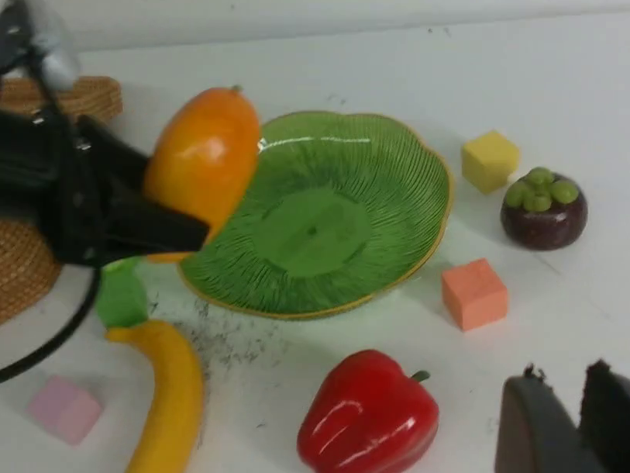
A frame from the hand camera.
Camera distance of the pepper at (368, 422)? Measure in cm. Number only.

42.7

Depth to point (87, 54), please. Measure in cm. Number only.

94.9

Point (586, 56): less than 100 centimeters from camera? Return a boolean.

true

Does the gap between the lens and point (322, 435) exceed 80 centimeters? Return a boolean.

false

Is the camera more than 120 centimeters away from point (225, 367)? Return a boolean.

false

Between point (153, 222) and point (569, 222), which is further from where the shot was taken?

point (569, 222)

